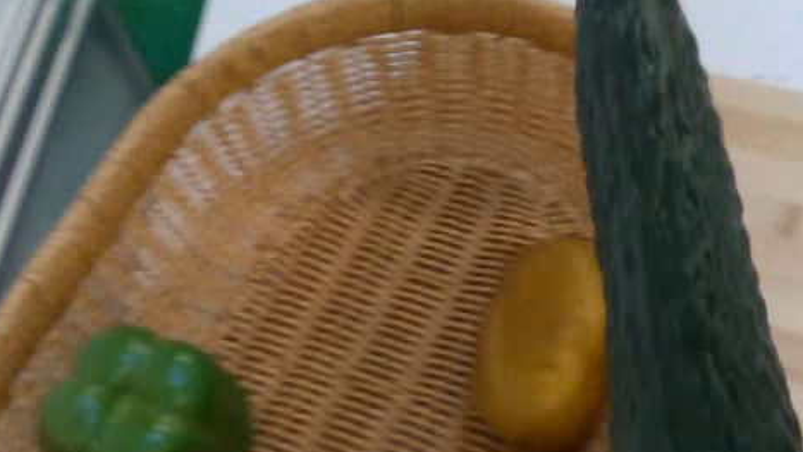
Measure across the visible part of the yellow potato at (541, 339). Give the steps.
True size ≈ 8.4 cm
Edges: (541, 243), (541, 449)
Apparent size = 449 - 243 = 206 px
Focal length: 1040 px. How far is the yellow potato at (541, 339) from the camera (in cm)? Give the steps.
Depth = focal length * true size / apparent size = 1040 * 8.4 / 206 = 42.4 cm
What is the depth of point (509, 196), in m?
0.500
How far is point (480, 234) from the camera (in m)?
0.491
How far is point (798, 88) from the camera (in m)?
0.528
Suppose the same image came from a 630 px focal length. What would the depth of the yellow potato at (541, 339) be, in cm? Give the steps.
Depth = focal length * true size / apparent size = 630 * 8.4 / 206 = 25.7 cm
